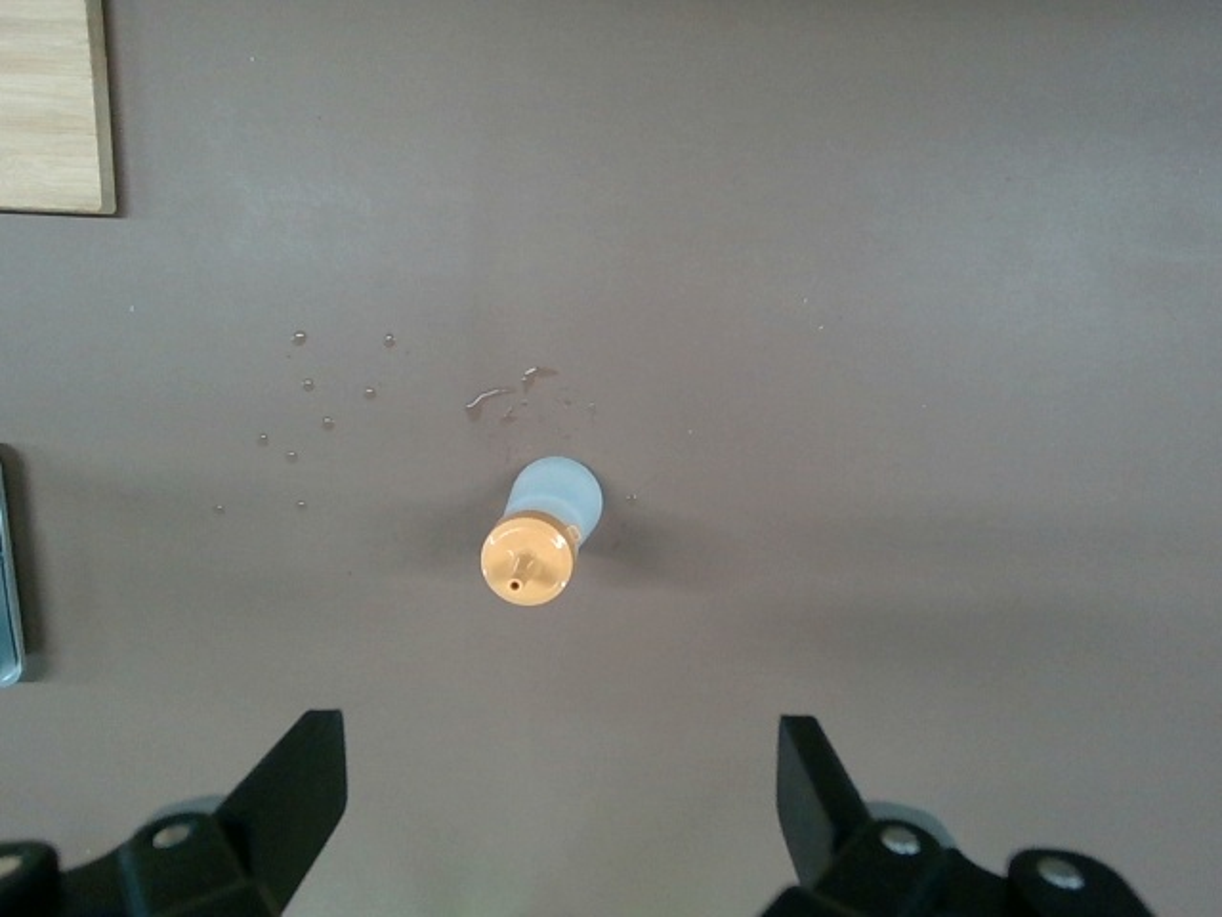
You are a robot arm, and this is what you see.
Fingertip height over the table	16.2 inches
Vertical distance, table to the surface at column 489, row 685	0.0 inches
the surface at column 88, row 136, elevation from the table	0.6 inches
